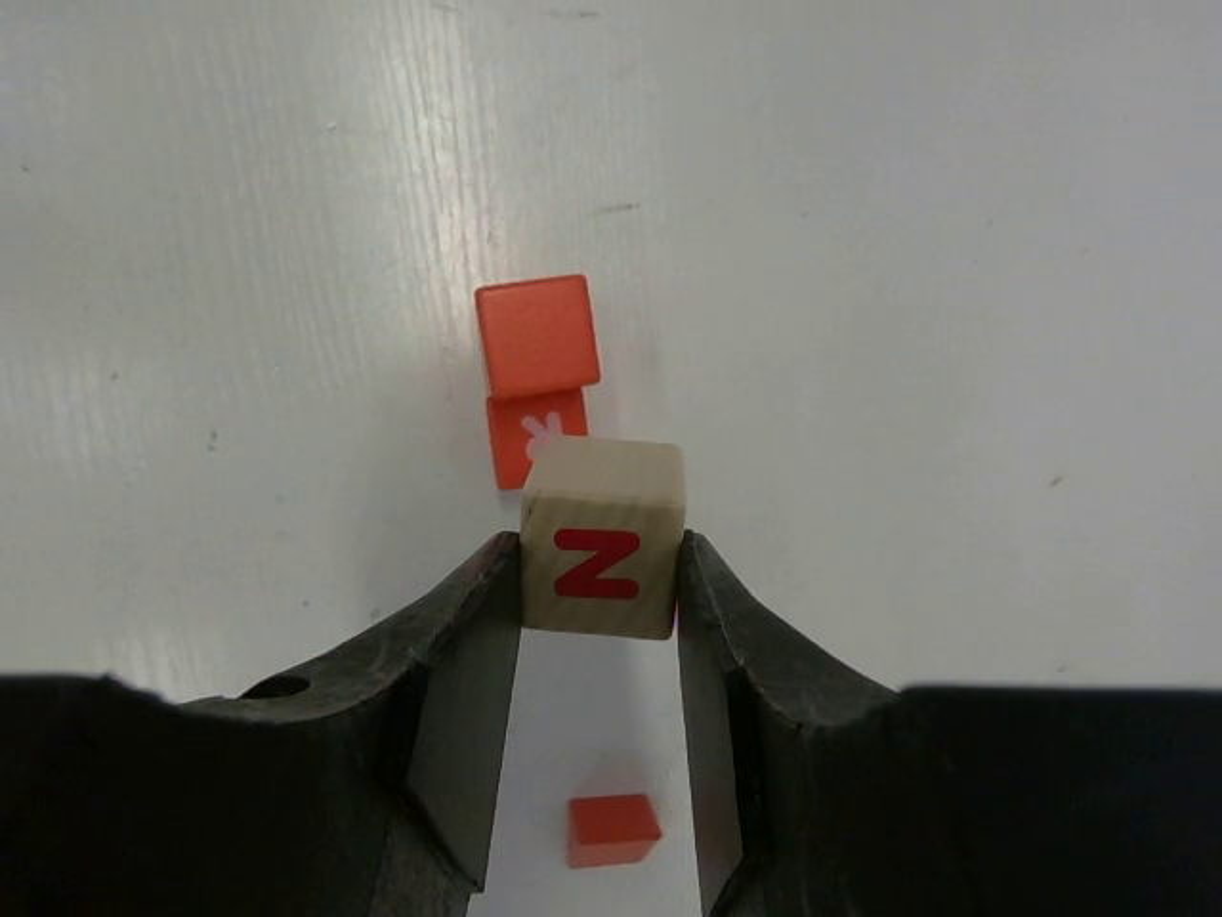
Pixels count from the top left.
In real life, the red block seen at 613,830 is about 3.2cm long.
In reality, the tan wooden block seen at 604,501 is 2.8cm wide.
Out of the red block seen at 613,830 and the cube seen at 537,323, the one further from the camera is the red block.
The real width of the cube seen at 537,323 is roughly 2.9cm.
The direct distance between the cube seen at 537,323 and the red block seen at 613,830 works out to 18.5cm.
